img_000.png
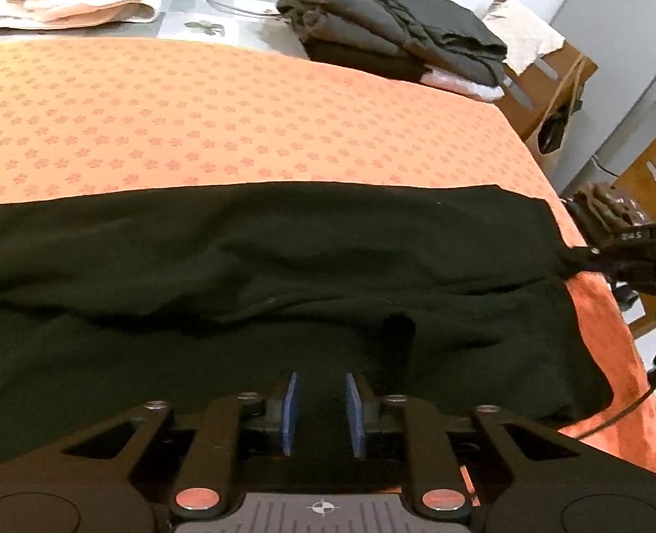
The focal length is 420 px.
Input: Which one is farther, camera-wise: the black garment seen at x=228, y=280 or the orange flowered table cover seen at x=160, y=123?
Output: the orange flowered table cover
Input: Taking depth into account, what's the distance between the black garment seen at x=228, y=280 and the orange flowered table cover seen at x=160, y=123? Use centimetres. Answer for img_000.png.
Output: 20.0 centimeters
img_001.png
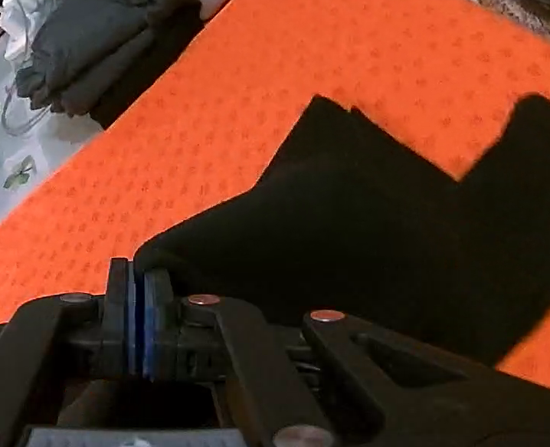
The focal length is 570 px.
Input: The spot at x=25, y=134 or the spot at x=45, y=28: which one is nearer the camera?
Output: the spot at x=45, y=28
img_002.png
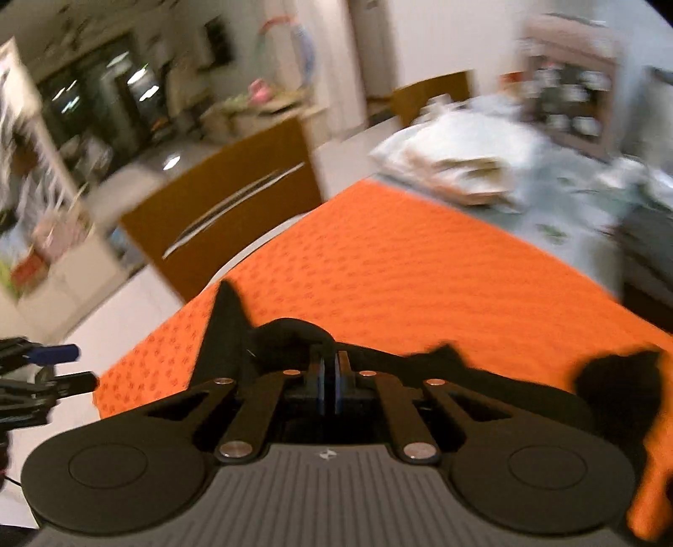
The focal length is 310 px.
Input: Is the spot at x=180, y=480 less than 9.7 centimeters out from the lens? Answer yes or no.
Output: yes
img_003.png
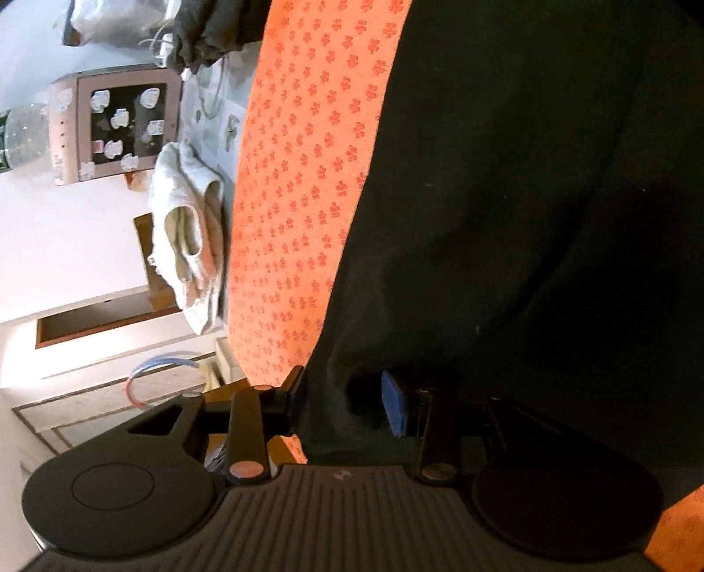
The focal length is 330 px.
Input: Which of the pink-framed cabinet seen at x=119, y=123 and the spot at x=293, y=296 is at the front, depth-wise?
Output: the spot at x=293, y=296
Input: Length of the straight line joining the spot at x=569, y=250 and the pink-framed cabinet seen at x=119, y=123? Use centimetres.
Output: 86.9 centimeters
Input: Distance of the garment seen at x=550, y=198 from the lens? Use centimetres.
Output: 9.9 centimeters
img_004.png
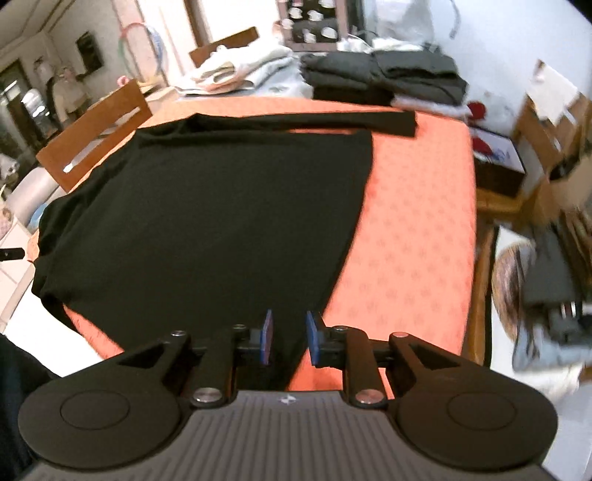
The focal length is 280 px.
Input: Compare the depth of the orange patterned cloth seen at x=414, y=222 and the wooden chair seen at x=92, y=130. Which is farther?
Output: the wooden chair
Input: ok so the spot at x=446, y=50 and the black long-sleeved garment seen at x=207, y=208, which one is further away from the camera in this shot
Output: the spot at x=446, y=50
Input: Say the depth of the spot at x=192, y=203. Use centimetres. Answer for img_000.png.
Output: 24.9 centimeters
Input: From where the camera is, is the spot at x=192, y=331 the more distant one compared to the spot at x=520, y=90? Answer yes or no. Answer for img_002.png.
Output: no
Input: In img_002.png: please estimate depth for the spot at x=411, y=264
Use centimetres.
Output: 41.2 centimeters
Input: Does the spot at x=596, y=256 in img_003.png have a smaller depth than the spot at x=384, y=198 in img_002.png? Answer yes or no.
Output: yes
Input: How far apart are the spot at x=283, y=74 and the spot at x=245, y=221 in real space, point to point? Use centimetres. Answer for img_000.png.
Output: 26.3 centimeters
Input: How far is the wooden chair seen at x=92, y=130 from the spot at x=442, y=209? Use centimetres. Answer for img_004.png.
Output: 95.6 centimeters
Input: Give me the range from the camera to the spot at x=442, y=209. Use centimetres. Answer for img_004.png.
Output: 30.3 centimeters
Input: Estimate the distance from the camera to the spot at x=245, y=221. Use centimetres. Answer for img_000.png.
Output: 25.7 centimeters
